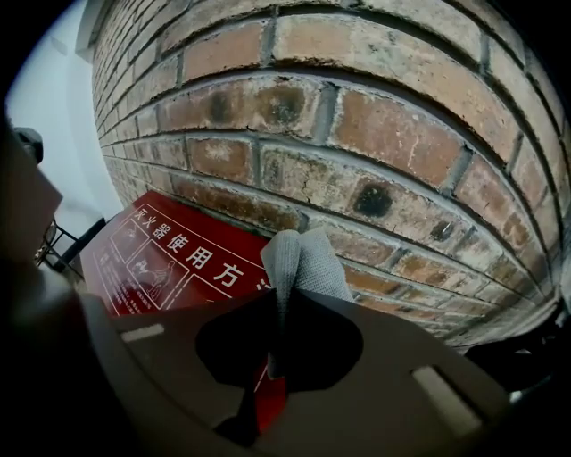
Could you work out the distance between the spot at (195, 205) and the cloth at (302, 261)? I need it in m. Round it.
They're about 0.21 m apart.
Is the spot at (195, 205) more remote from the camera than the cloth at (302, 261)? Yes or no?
yes
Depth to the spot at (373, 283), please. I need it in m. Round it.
It's about 0.17 m away.
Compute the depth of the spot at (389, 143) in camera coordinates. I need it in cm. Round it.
The spot at (389, 143) sits about 8 cm away.
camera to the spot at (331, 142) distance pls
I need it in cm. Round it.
The depth is 9 cm.
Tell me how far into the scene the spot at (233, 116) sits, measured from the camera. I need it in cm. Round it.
It's about 11 cm away.
